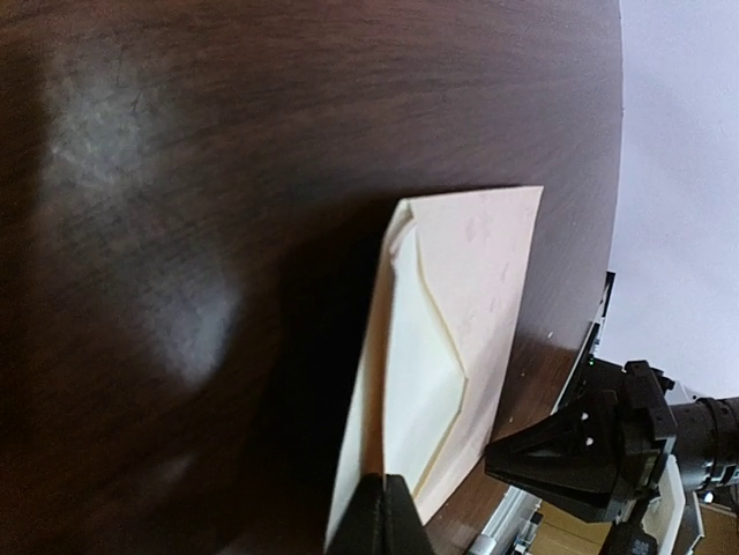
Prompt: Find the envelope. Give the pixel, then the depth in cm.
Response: (463, 301), 13 cm

